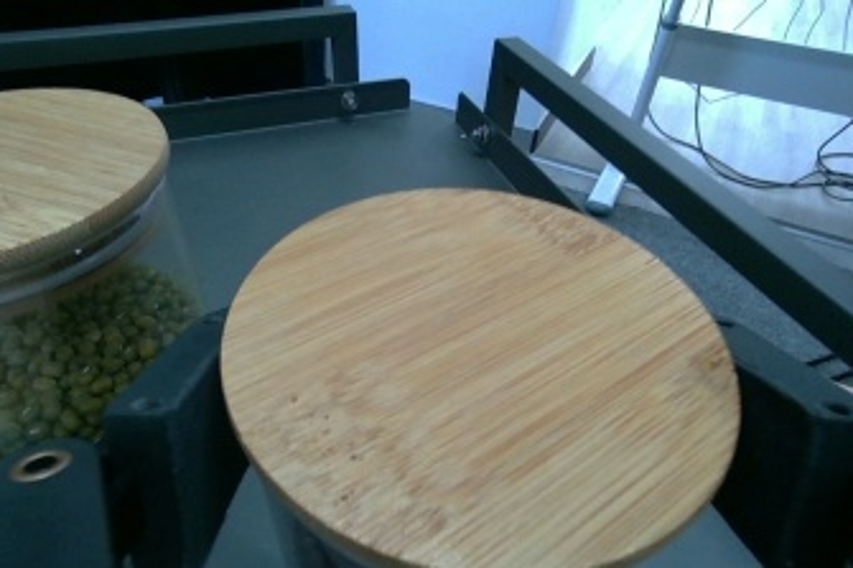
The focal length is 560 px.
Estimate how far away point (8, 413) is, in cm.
11.1
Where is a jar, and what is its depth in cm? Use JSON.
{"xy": [34, 281], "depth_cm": 9.3}
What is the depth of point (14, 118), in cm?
11.8
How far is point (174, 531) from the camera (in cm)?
6.9
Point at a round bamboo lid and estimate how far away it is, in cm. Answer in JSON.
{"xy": [482, 396], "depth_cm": 6.9}
